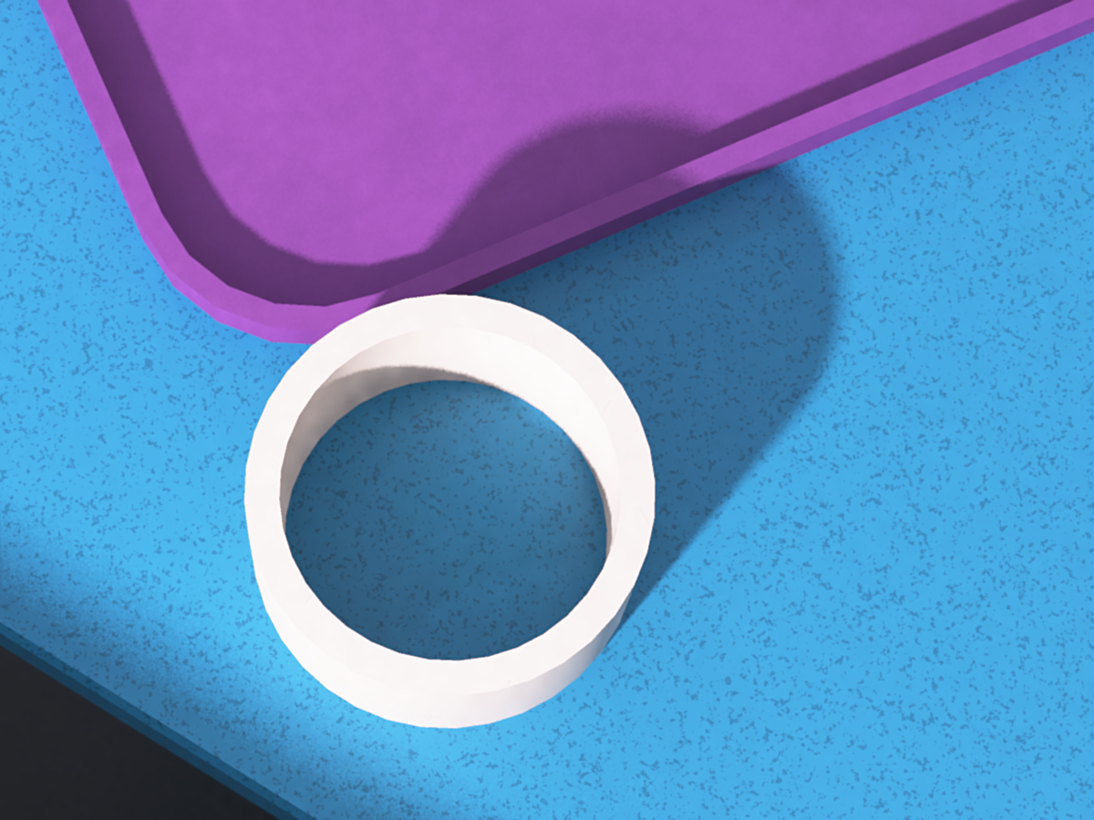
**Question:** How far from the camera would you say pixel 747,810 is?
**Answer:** About 81.2 cm.

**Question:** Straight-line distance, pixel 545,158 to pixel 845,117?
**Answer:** About 7.3 cm.

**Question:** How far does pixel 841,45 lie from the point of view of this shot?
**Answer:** About 85.5 cm.

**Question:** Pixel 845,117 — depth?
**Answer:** About 83.9 cm.

